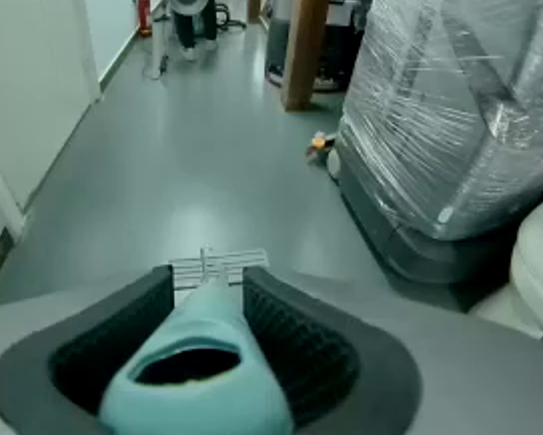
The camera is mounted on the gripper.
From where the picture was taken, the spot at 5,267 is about 1.0 m away.
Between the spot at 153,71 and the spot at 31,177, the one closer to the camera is the spot at 31,177.
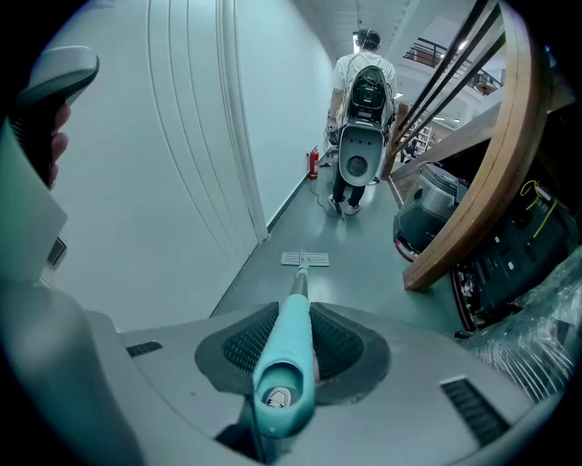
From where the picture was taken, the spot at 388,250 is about 1.2 m away.
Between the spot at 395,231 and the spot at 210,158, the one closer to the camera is the spot at 210,158.
